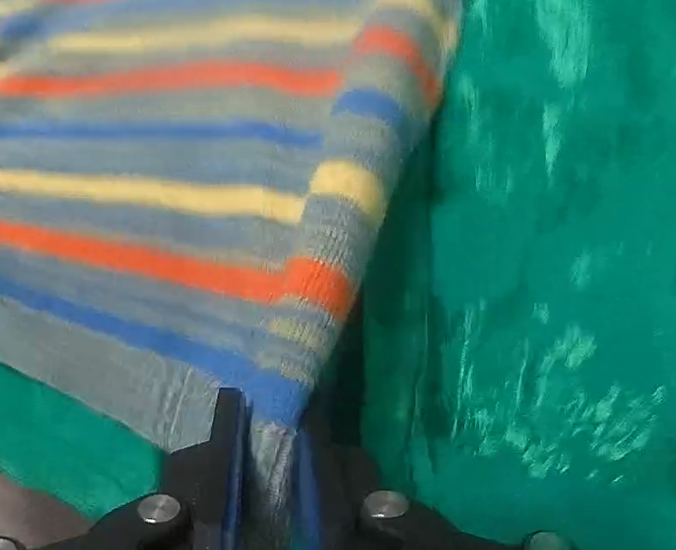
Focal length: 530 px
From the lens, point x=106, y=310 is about 6.5 inches away.
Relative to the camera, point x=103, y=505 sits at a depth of 6.3 inches.
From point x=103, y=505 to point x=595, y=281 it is 7.1 inches.
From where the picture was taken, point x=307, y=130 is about 6.9 inches away.
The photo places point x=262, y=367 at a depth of 4.8 inches.
